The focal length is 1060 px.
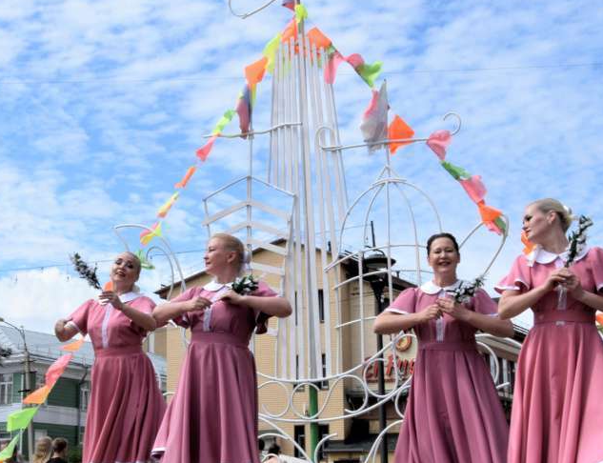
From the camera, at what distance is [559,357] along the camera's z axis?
4.55 m

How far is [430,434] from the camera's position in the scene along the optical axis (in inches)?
206

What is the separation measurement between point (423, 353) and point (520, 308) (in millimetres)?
875

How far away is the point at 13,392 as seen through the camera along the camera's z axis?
38006 mm

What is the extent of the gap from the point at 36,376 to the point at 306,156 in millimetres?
30972

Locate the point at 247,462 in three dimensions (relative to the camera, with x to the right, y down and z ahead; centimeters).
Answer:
(-26, 109, 497)

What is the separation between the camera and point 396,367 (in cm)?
692

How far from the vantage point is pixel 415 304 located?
5.32m

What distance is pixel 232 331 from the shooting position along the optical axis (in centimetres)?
517

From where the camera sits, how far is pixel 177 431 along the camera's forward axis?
16.5 ft

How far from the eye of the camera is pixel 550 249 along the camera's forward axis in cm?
470

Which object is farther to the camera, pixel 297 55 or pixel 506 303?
pixel 297 55

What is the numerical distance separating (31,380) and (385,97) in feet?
98.0

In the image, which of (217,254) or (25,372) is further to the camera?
(25,372)

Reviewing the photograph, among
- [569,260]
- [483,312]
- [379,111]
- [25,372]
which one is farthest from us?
[25,372]

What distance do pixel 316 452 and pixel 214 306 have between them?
6.81 feet

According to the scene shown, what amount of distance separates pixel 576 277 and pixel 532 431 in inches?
26.8

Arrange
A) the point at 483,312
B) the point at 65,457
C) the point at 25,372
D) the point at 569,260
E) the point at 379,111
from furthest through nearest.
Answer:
the point at 25,372 > the point at 65,457 > the point at 379,111 > the point at 483,312 > the point at 569,260

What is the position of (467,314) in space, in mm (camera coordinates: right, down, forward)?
(765, 386, 4963)

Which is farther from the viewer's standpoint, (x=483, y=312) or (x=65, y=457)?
(x=65, y=457)

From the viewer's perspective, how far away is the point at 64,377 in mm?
37088

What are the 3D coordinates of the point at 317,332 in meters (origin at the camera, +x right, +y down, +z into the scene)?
(0.11, 0.69, 7.29)

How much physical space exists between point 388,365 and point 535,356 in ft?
43.8
